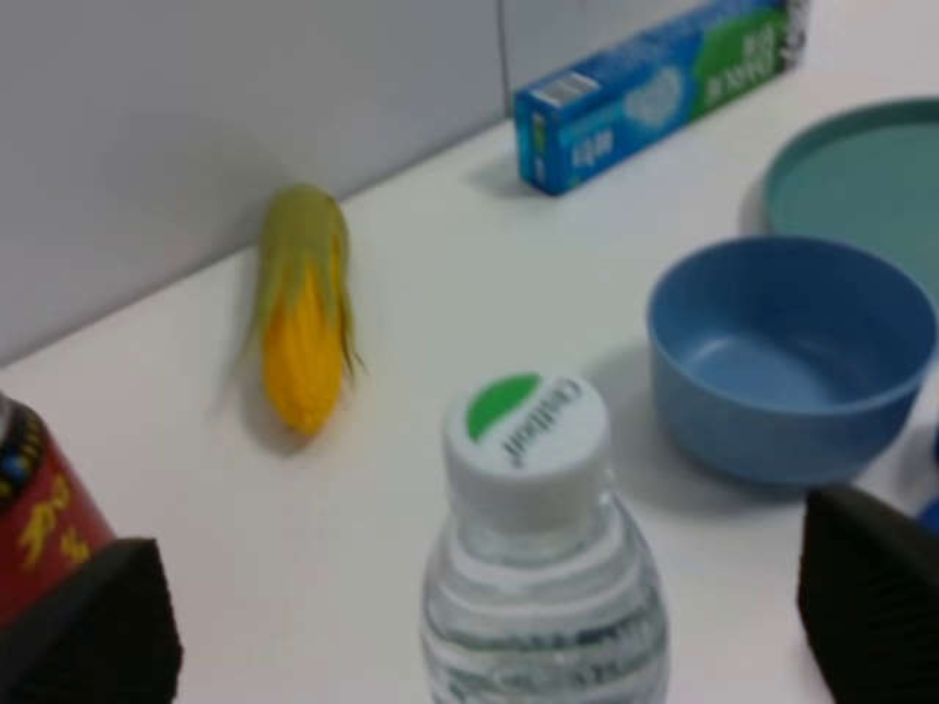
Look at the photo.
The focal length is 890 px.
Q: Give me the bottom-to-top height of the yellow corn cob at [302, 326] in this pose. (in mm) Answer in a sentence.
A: It's 43 mm tall.
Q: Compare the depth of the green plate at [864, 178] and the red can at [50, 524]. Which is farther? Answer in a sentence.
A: The green plate is the farther one.
